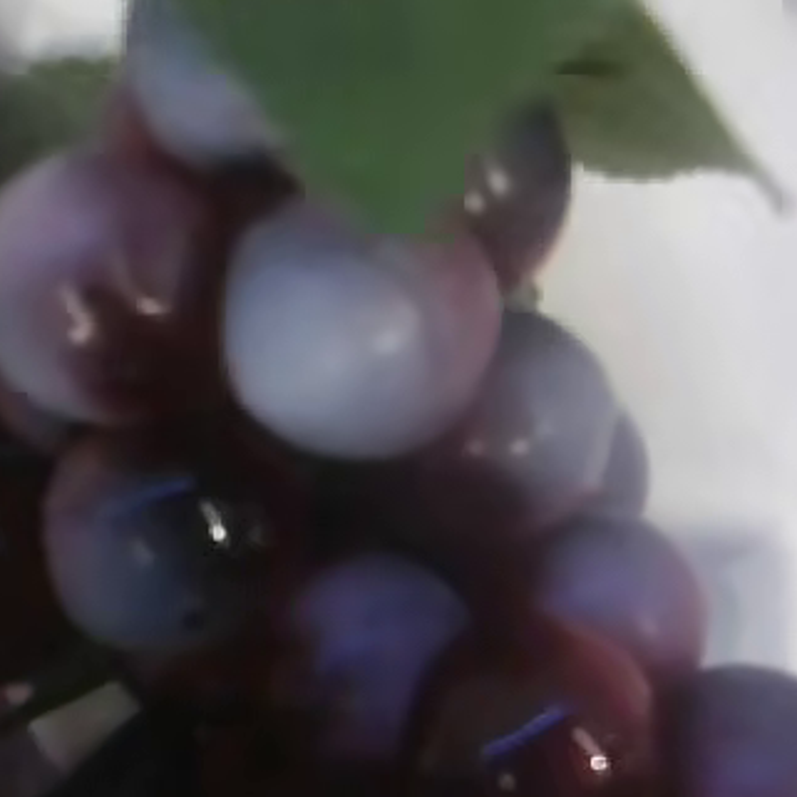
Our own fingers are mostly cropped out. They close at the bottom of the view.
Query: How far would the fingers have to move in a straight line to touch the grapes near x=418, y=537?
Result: The grapes near x=418, y=537 is 0.042 m away.
